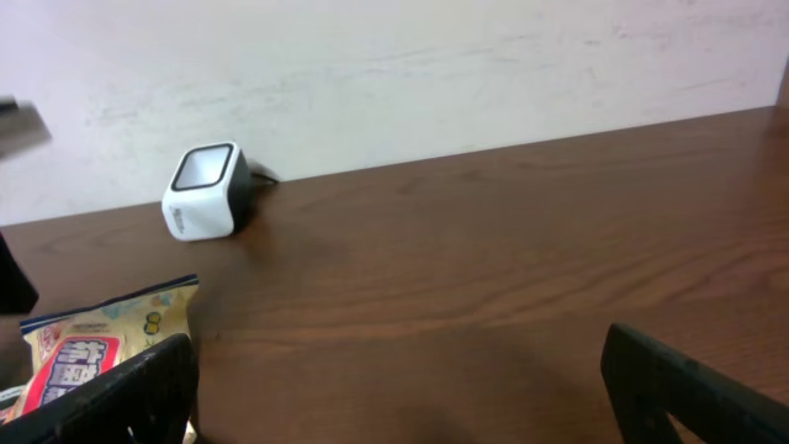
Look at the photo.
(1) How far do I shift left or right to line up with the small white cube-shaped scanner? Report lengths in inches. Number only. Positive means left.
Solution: +8.8
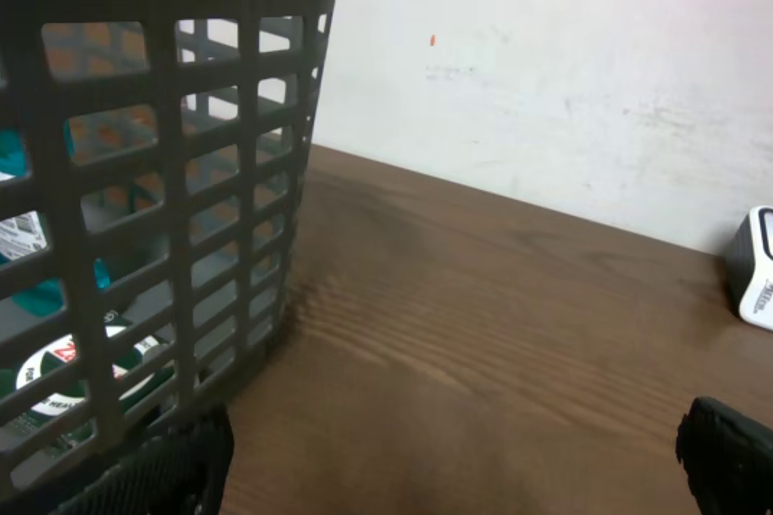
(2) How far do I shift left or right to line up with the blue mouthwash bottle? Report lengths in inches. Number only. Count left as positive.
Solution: +9.5
